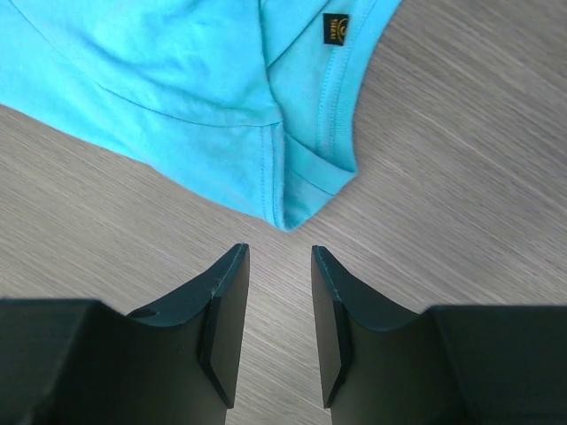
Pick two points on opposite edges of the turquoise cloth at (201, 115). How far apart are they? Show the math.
Actual size ≈ 21.0 cm
Edges: (27, 115), (353, 115)
Apparent size = 353 - 27 = 326 px
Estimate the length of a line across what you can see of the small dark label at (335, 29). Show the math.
Actual size ≈ 1.2 cm
Edges: (323, 29), (345, 29)
Apparent size = 345 - 323 = 22 px
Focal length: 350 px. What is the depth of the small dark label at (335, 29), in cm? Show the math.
Distance = focal length × actual size / apparent size = 350 × 1.2 / 22 = 19.1 cm
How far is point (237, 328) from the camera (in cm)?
11.6
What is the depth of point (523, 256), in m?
0.232
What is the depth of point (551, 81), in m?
0.202
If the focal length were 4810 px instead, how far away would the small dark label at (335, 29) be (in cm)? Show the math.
Distance = focal length × actual size / apparent size = 4810 × 1.2 / 22 = 262.4 cm
